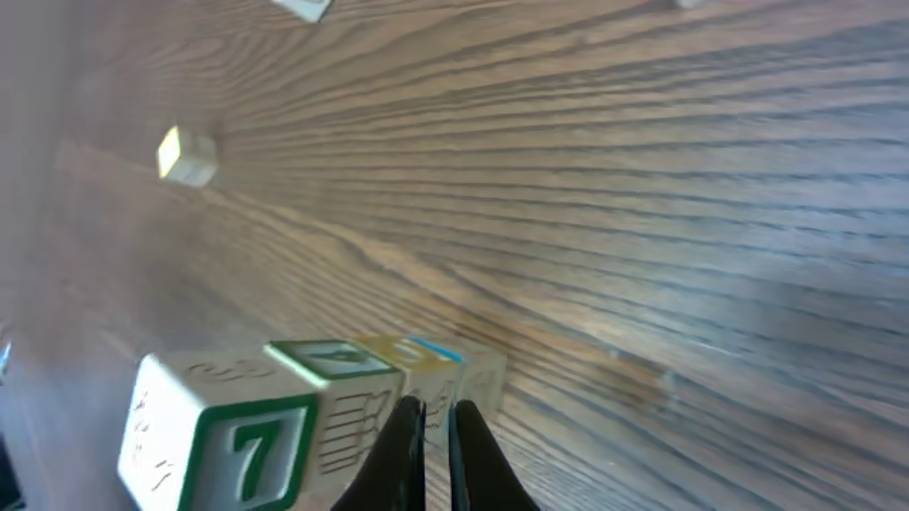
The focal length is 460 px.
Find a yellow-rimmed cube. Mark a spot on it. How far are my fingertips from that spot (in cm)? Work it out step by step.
Where the fingertips would meet: at (449, 422), depth ≈ 9.5 cm
Yellow-rimmed cube: at (188, 151), depth ≈ 33.7 cm
Ahead = object depth - fingertip depth = 33.7 - 9.5 = 24.2 cm
Right of the fingertips ≈ -19.3 cm
Down from the fingertips ≈ -11.0 cm
Total distance = √(ahead² + right² + down²) = √(24.2² + (-19.3)² + (-11.0)²) = 32.9 cm
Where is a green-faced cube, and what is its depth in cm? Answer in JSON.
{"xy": [222, 418], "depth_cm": 9.1}
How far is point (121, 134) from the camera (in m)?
0.51
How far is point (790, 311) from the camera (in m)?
0.13
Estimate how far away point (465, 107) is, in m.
0.21
